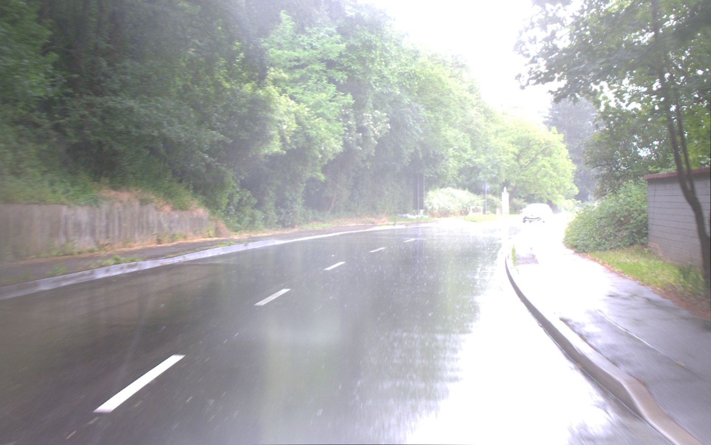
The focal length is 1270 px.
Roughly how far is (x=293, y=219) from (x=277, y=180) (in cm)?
303

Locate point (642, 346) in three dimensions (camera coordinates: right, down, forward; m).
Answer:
(2.75, 1.22, 12.09)

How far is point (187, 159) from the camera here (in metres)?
38.8

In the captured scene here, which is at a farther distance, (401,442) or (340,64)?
(340,64)

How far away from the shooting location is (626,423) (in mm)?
8809

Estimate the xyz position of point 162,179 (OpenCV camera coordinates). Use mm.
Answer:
(-5625, -1117, 37334)

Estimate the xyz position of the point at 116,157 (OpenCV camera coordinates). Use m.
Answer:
(-6.21, -1.58, 33.26)

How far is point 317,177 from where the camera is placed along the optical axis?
56932 millimetres

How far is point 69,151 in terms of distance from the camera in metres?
29.8

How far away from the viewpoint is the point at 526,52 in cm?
1686

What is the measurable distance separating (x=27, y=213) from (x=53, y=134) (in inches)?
265

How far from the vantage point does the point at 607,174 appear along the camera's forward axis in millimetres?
40208

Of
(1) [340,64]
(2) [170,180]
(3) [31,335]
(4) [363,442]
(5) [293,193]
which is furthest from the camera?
(1) [340,64]

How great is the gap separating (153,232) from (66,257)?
25.1 ft

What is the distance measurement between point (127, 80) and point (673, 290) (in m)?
16.8

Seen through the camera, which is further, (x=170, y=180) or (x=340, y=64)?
(x=340, y=64)

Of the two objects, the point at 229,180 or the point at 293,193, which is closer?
the point at 229,180

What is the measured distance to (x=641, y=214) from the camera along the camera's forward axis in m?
29.9

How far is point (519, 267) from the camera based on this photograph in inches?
1016

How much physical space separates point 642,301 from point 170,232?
2043cm

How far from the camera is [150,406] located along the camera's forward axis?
9129mm

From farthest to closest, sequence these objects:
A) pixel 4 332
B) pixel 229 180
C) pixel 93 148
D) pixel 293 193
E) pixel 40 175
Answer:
pixel 293 193 > pixel 229 180 > pixel 93 148 > pixel 40 175 > pixel 4 332

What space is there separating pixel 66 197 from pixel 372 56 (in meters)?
35.7
